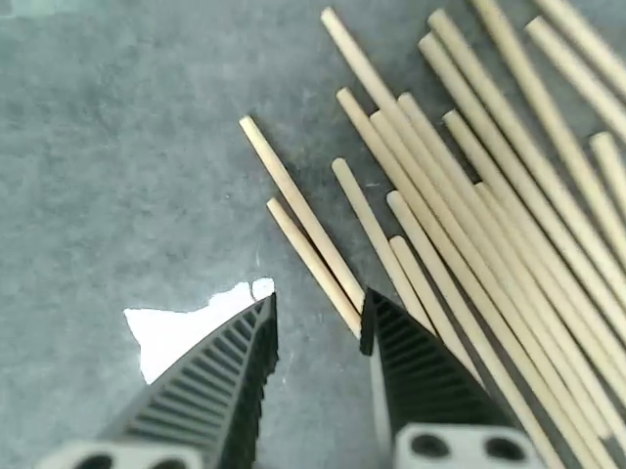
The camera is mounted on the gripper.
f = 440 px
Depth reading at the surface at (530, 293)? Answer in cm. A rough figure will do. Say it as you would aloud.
seventeen centimetres
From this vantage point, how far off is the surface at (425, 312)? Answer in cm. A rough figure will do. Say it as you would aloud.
seventeen centimetres
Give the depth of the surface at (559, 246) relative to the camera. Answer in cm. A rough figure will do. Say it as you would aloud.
seventeen centimetres
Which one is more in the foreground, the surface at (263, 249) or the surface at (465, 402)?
the surface at (465, 402)
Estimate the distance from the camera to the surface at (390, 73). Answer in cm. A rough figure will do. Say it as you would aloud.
sixteen centimetres
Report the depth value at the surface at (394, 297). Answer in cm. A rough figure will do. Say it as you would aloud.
seventeen centimetres
